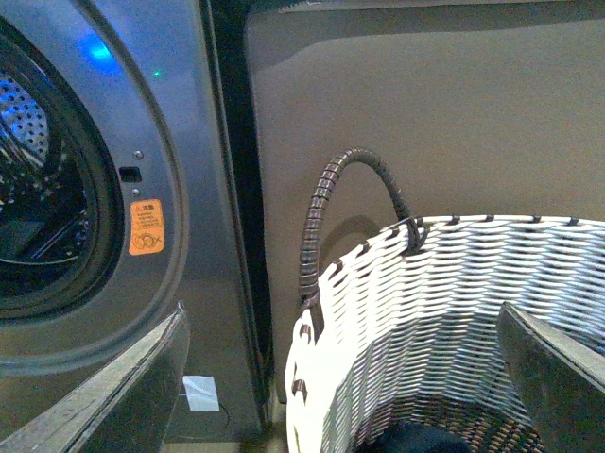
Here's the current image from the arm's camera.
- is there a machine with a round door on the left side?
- yes, there's a grey machine with a big round door on the left.
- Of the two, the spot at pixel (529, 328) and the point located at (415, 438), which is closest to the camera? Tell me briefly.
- Should be the spot at pixel (529, 328).
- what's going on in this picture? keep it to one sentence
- a gripper is reaching toward a striped woven basket with something dark inside, next to a metallic grey front-loading machine.
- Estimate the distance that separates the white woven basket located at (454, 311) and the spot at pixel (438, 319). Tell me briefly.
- Best guess: 1.8 centimeters.
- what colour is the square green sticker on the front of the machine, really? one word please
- orange
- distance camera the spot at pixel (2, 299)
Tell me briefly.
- Approximately 42.1 centimeters.
